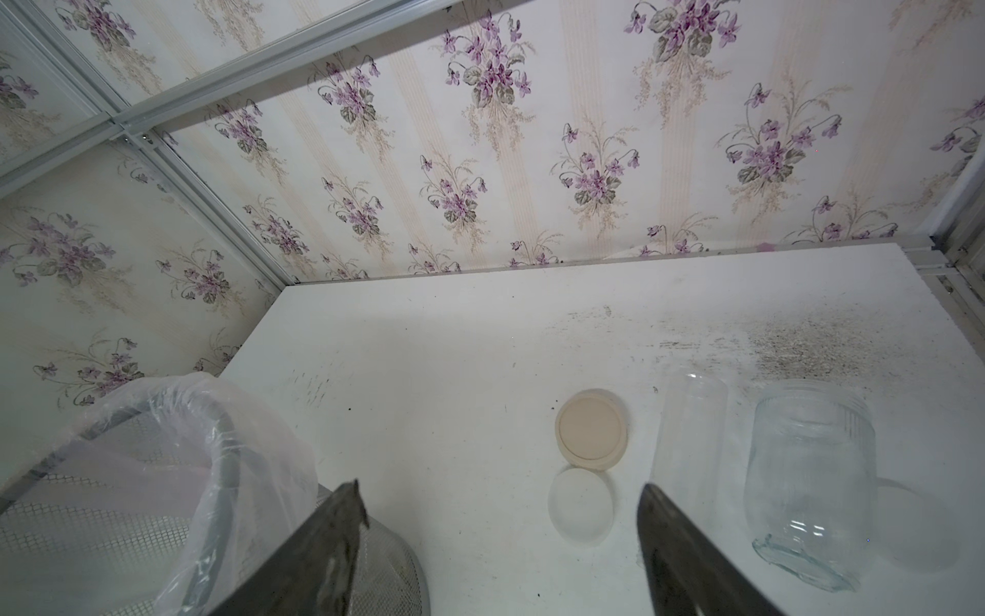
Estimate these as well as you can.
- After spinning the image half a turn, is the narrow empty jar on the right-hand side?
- No
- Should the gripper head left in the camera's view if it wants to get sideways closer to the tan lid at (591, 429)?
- No
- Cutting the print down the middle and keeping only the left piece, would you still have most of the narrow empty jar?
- No
